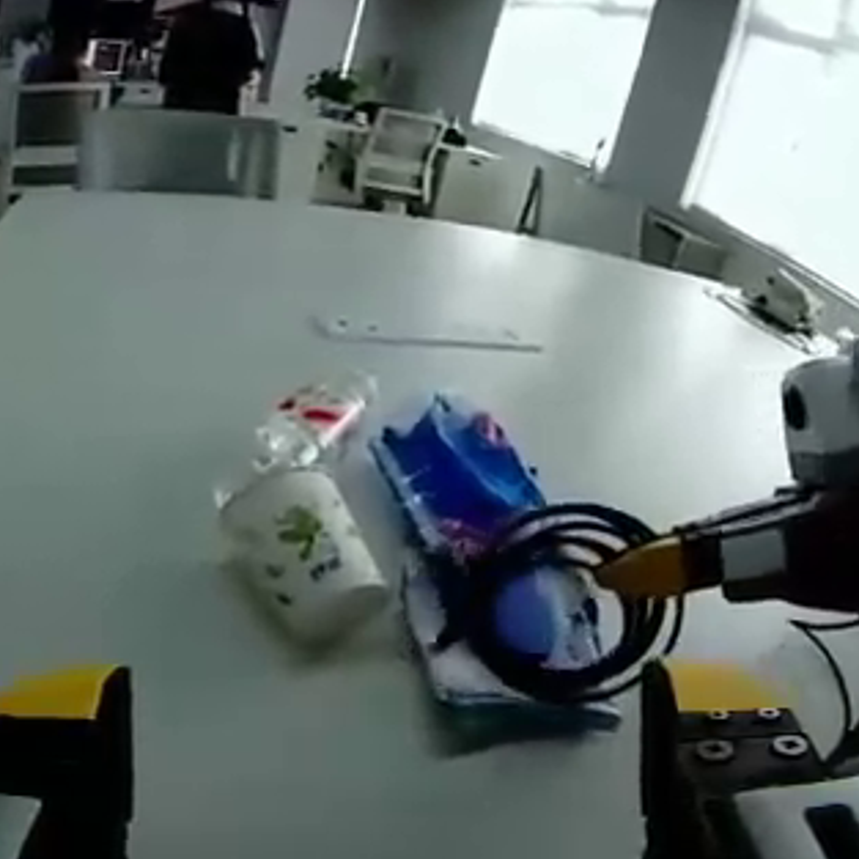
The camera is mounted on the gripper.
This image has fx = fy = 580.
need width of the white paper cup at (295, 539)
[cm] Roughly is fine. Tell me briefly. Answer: The white paper cup at (295, 539) has a width of 6 centimetres.
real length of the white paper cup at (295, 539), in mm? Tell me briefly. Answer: Lengthwise, the white paper cup at (295, 539) comes in at around 89 millimetres.
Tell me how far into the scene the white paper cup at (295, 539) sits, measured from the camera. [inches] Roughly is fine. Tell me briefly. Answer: The distance from the camera to the white paper cup at (295, 539) is 11 inches.
